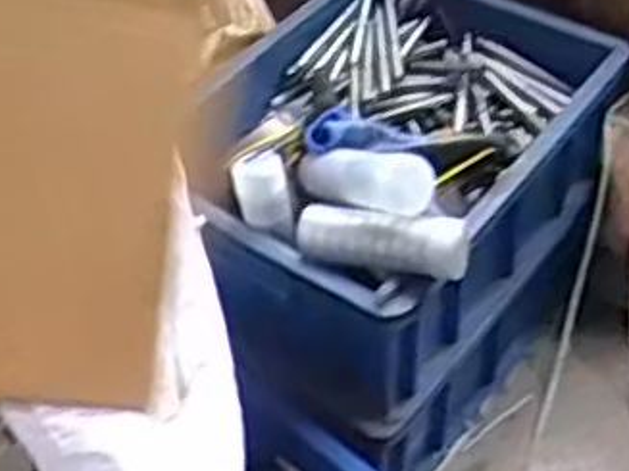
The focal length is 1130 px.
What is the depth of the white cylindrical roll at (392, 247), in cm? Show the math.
Endpoints: (296, 226), (469, 253)
Physical size ≈ 12.9 cm
Apparent size = √((469 - 296)² + (253 - 226)²) = 175 px
Distance = focal length × physical size / apparent size = 1130 × 12.9 / 175 = 83.3 cm
